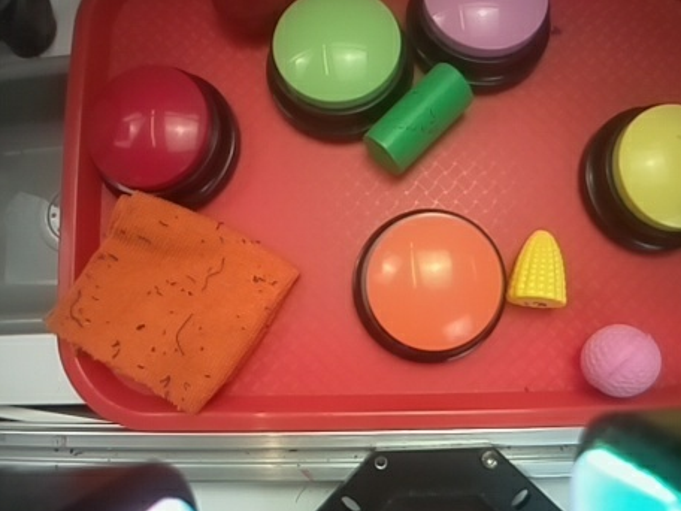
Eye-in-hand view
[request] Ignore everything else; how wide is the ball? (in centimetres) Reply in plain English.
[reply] It measures about 4.3 cm.
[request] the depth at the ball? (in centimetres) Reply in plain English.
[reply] Roughly 26.0 cm from the viewpoint.
